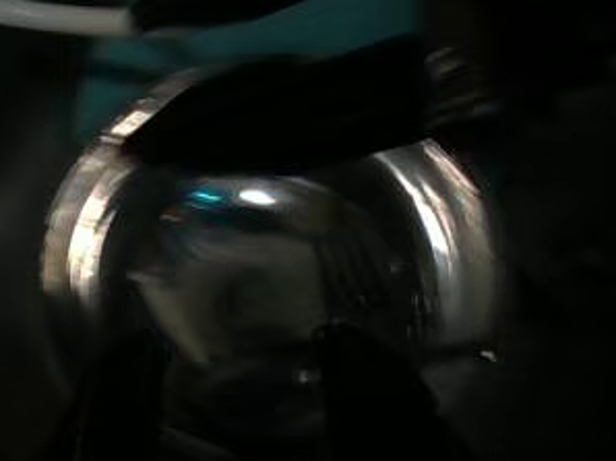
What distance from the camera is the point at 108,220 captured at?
30.5 centimetres

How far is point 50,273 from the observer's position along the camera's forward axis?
0.299 metres

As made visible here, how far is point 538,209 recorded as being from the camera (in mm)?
369

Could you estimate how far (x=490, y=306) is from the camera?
11.87 inches

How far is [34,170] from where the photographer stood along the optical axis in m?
0.376

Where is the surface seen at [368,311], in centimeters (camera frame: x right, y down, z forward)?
(2.1, 2.8, 30.2)

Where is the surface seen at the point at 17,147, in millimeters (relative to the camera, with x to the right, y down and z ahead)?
(-132, -38, 370)

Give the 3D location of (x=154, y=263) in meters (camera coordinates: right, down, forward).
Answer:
(-0.057, 0.012, 0.304)

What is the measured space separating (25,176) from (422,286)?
0.188 meters

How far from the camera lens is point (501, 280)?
0.305 meters

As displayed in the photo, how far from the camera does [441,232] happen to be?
304mm

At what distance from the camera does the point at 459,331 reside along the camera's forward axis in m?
0.300

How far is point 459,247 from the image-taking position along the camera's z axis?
304 millimetres
